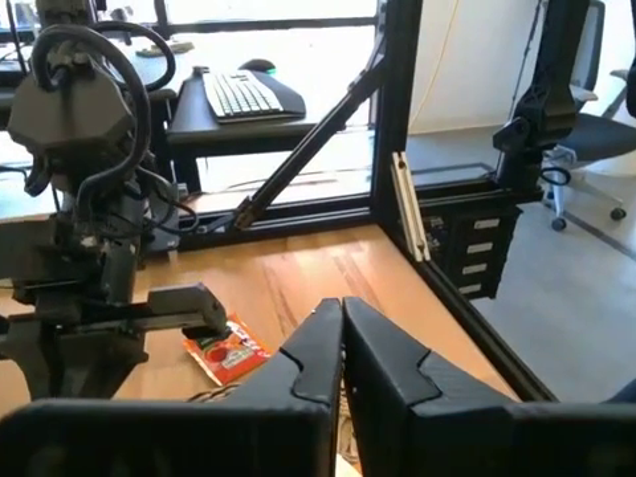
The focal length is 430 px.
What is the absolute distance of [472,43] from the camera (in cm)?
277.8

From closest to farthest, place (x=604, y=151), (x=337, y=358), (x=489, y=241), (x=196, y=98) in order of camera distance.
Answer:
(x=337, y=358) → (x=489, y=241) → (x=196, y=98) → (x=604, y=151)

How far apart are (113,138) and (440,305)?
1.247 ft

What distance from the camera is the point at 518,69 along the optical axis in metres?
2.949

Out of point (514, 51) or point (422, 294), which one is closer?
point (422, 294)

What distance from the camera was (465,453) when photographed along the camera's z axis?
0.153 feet

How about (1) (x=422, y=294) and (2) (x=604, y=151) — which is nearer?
(1) (x=422, y=294)

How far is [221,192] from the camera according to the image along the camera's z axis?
676 mm

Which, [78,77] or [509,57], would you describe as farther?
[509,57]

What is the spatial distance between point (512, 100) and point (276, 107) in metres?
2.745

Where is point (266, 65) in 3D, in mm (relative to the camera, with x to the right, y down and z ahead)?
(-142, -479, 1188)

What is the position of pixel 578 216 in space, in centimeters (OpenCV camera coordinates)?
(131.5, -11.0, 220.4)

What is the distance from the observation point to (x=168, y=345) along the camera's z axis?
432 mm

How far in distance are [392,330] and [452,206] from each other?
60.1cm

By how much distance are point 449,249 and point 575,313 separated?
117.8cm

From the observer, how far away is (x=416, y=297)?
503 millimetres

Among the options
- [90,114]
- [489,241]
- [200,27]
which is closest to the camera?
[90,114]

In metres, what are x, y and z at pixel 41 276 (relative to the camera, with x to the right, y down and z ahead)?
(-0.156, 0.021, 0.235)

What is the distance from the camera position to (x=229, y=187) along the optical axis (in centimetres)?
79.8

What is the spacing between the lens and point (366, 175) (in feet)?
2.224

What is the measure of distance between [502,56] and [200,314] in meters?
3.167

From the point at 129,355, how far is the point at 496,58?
3.166 meters

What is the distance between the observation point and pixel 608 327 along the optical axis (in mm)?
1511
